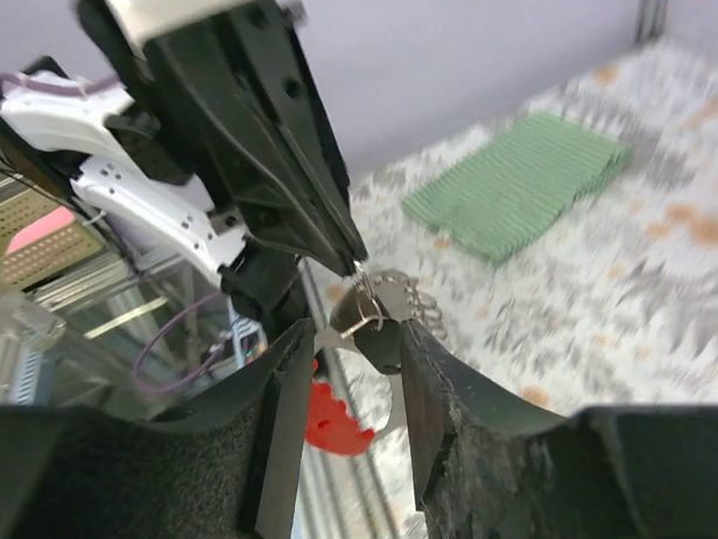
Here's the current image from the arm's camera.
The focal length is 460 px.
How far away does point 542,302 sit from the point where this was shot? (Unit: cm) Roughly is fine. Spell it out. Fifty-four centimetres.
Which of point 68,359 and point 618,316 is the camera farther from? Point 68,359.
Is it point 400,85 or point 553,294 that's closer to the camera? Point 553,294.
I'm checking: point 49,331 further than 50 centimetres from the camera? Yep.
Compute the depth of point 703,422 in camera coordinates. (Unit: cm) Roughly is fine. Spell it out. Three centimetres.
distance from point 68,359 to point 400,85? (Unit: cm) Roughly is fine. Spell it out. Seventy centimetres.
